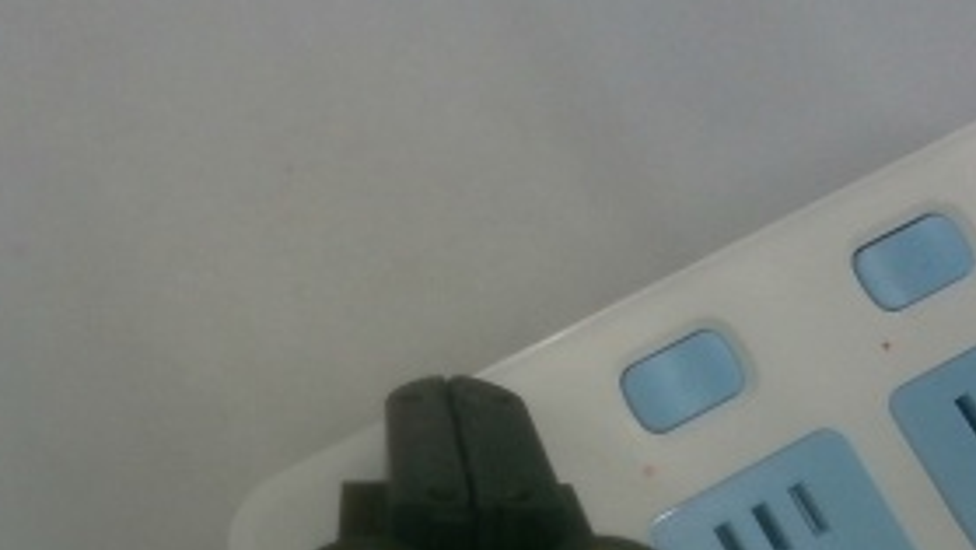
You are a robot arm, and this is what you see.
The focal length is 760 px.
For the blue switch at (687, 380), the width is 11 mm.
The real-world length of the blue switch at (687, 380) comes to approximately 18 mm.
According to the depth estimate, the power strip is 114 mm from the camera.
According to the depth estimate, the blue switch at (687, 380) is 115 mm from the camera.
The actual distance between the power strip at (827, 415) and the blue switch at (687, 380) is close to 21 mm.
